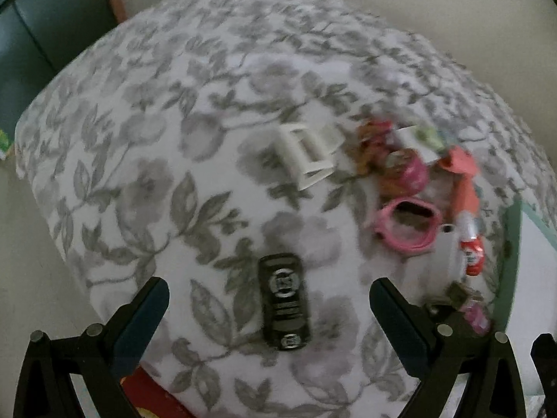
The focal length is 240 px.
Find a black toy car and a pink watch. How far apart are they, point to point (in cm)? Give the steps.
Black toy car: at (280, 273), depth ≈ 18.9 cm
Pink watch: at (409, 241), depth ≈ 20.4 cm
Difference across the image ≈ 13.0 cm
Depth difference = 20.4 - 18.9 = 1.5 cm
Total distance = √(difference across the image² + depth difference²) = √(13.0² + 1.5²) = 13.1 cm
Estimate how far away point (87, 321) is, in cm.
17.7
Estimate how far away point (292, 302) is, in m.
0.179
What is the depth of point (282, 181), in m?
0.230
